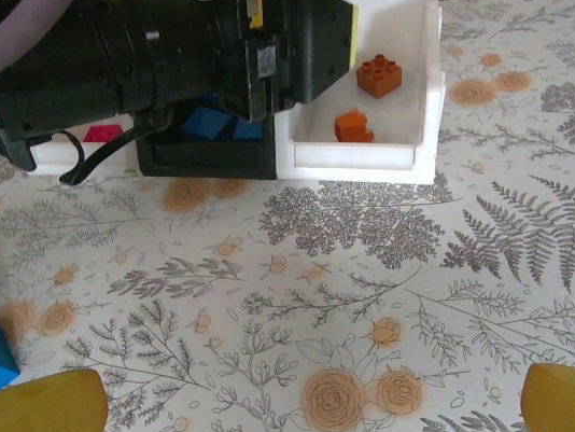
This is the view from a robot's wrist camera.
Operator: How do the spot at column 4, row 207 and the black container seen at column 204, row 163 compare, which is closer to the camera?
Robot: The black container seen at column 204, row 163 is the nearer one.
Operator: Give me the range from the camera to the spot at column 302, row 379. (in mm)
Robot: The camera is 267 millimetres from the spot at column 302, row 379.
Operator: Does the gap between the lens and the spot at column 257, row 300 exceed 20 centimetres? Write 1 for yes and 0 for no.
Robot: 1
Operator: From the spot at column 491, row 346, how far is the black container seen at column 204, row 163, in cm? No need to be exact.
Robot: approx 25 centimetres
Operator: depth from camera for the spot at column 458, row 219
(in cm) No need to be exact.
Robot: It's roughly 32 centimetres from the lens.
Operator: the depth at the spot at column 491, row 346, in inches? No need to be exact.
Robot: Somewhere near 10 inches.
